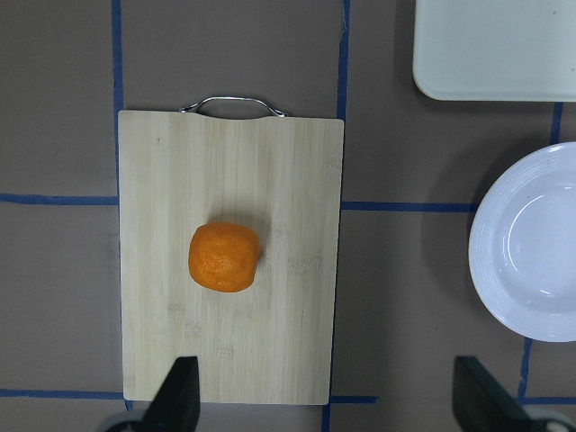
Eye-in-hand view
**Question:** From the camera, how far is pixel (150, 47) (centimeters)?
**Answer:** 44.5 cm.

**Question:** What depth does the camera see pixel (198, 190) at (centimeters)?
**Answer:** 45.9 cm.

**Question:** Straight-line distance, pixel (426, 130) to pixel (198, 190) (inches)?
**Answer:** 10.2 in.

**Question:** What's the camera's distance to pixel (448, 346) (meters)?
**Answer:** 0.501 m.

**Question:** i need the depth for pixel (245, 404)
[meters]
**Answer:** 0.505 m.

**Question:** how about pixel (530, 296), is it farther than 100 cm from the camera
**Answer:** No.

